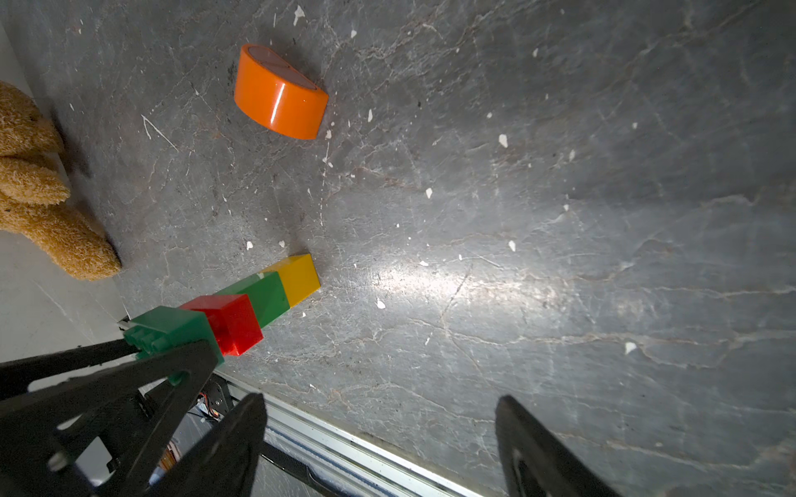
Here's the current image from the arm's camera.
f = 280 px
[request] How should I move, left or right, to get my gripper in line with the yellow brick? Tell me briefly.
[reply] To center on the yellow brick, the arm must translate left.
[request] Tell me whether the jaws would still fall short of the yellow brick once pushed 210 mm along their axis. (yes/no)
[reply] No.
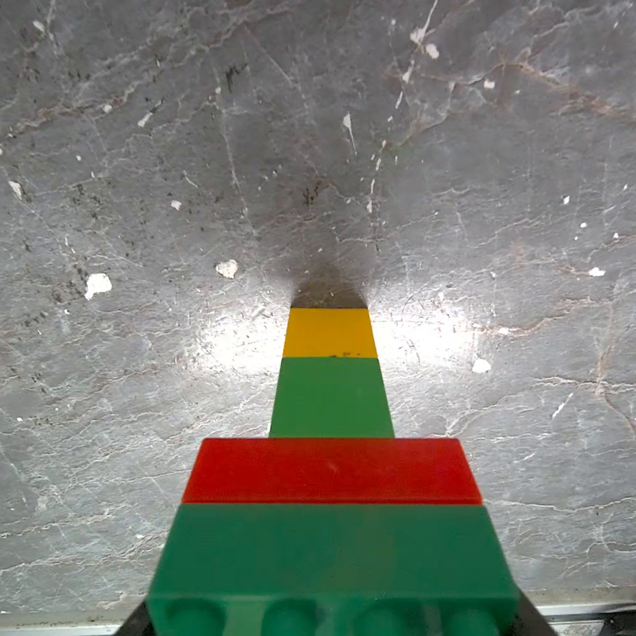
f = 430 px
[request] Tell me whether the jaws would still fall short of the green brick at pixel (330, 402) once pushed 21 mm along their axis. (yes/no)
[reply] Yes.
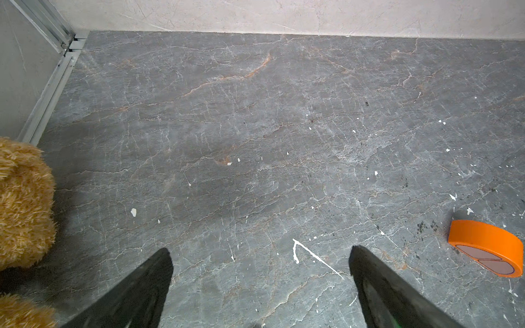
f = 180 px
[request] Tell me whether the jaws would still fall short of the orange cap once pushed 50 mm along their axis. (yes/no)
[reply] Yes.
